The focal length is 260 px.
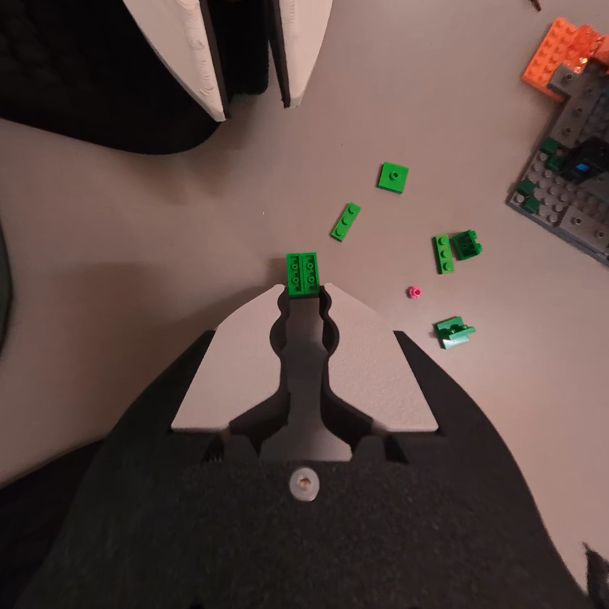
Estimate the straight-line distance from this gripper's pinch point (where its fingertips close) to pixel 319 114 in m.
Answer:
0.114

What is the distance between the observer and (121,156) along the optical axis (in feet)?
0.509

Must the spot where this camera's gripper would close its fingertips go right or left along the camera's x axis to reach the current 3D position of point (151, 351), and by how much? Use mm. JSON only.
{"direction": "left", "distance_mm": 89}

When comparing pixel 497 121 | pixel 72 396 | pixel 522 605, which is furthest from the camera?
pixel 497 121

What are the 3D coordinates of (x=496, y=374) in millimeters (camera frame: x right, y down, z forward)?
(118, 43, 158)

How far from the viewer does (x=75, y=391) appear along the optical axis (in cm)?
14.6

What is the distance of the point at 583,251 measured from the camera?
0.538 feet

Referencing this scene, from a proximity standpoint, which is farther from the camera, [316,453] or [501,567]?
[316,453]

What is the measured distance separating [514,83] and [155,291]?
0.268m

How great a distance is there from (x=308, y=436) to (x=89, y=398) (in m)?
0.127

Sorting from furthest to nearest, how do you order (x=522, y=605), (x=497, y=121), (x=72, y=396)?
(x=497, y=121)
(x=72, y=396)
(x=522, y=605)

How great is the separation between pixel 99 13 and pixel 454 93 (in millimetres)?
213

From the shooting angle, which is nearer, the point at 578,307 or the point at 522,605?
the point at 522,605

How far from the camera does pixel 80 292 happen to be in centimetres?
14.9

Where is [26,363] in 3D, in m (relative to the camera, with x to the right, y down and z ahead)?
(-0.158, 0.033, 0.145)

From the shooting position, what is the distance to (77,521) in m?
0.048

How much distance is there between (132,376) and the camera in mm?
148

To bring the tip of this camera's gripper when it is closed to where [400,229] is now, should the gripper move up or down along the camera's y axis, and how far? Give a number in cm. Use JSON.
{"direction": "up", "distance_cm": 3.8}

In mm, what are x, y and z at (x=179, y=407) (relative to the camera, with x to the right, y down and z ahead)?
(-33, 27, 68)

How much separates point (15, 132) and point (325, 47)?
19.7cm

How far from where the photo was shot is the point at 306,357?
0.153 metres

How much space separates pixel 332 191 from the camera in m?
0.160

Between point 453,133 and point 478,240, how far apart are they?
72mm

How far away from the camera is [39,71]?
0.136m

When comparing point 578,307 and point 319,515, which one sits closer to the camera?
point 319,515

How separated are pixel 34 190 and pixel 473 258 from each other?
0.885 ft

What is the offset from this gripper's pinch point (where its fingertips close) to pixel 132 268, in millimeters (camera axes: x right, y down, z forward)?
(-102, -13, 7)
